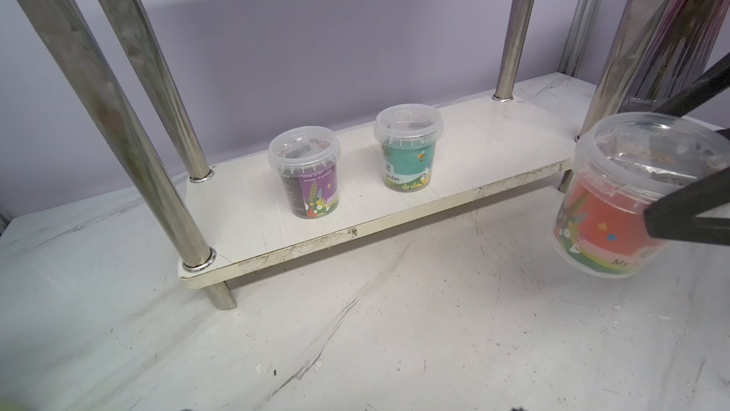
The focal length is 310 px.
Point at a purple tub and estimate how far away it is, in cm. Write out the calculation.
Pixel: (308, 174)
Opposite edges: (283, 184), (338, 158)
Span in the image = √((338 - 283)² + (184 - 158)²) = 61 px
True span ≈ 5.7 cm
Distance from the camera = focal length × true span / span in the image = 310 × 5.7 / 61 = 29.0 cm
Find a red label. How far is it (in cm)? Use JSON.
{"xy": [602, 219], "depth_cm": 16.7}
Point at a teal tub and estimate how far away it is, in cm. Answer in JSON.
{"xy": [408, 152], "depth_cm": 30.5}
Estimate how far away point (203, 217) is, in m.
0.342
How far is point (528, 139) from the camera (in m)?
0.393
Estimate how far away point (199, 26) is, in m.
0.479
